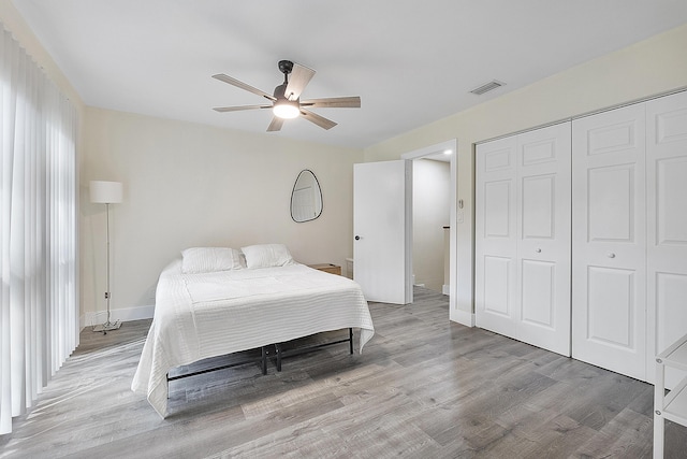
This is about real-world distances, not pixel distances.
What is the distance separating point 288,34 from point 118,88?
2.03 m

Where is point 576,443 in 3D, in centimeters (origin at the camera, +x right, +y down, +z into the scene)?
(127, 117, 161)

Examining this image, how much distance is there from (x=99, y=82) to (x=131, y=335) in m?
2.54

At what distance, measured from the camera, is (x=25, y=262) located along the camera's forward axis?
1772 mm

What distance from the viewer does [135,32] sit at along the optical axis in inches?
81.4

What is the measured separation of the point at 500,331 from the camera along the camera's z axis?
3.18 metres

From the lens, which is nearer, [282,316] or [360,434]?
[360,434]

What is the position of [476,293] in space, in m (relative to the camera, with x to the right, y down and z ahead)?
(1.55, 0.75, 3.45)

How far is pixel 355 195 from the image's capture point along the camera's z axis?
15.2 feet

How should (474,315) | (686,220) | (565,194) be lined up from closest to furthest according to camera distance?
1. (686,220)
2. (565,194)
3. (474,315)

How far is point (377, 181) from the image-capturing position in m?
4.50

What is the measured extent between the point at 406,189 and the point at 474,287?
1670 millimetres

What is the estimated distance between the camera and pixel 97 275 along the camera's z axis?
3.45 metres

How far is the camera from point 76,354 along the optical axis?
2.68 metres

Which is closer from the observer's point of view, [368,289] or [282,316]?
[282,316]

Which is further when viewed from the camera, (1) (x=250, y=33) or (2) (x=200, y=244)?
(2) (x=200, y=244)

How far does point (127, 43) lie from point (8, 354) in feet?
7.03

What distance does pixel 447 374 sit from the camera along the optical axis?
92.2 inches

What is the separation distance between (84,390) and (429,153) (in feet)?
13.8

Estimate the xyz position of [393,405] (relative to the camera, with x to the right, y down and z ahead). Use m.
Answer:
(0.33, 1.16, 1.95)

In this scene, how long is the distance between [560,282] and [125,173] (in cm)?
486

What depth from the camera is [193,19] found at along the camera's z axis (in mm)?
1938

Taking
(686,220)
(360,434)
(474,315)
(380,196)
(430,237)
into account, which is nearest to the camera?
(360,434)
